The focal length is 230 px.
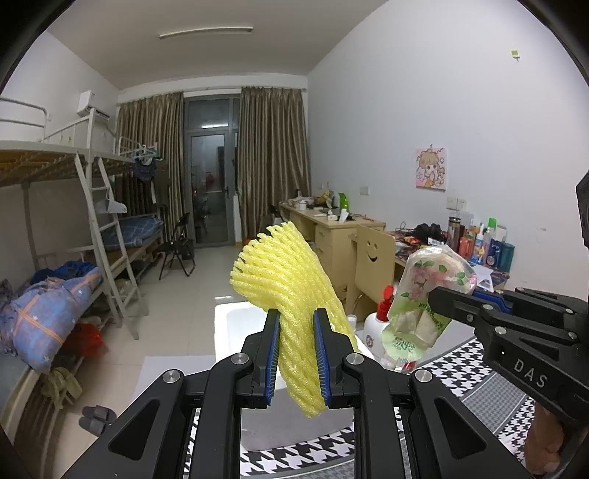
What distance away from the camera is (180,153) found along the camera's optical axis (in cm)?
296.1

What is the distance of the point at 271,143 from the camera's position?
10.961ft

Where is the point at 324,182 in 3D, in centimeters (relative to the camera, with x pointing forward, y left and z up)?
(313.7, -41.3, 107.1)

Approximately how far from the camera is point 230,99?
3.046 metres

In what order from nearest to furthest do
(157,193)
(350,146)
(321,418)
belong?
(321,418) → (350,146) → (157,193)

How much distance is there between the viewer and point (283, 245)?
0.456ft

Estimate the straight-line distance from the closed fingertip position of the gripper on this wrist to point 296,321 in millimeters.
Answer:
24

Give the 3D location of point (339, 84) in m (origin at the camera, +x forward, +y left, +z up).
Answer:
(2.252, -0.554, 2.199)

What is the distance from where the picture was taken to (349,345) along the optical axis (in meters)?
0.088

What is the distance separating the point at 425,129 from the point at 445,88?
38.9 cm

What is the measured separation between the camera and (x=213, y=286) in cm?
235.2

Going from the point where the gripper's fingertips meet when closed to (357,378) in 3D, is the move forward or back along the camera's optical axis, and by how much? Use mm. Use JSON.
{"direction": "back", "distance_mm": 60}

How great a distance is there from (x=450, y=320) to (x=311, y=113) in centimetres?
392.2

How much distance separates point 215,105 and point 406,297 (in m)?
4.103

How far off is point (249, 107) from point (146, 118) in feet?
5.752

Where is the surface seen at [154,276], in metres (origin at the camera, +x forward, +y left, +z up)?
(2.502, 1.818, -0.261)

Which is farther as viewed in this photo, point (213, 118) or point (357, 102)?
point (213, 118)

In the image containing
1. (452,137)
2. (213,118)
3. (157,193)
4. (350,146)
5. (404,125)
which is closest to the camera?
(452,137)

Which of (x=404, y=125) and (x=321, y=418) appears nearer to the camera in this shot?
(x=321, y=418)

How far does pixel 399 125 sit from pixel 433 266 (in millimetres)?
1924

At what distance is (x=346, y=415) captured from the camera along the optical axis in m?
0.252

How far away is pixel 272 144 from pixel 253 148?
314 mm

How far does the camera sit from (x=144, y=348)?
131.8 cm

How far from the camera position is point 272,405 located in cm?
19.6

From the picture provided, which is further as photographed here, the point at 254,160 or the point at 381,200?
the point at 254,160

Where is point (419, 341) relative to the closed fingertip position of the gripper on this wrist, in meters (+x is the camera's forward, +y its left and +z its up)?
(0.018, -0.095, -0.031)

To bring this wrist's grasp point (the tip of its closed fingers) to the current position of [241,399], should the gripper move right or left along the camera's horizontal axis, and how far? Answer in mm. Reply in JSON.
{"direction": "left", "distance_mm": 18}
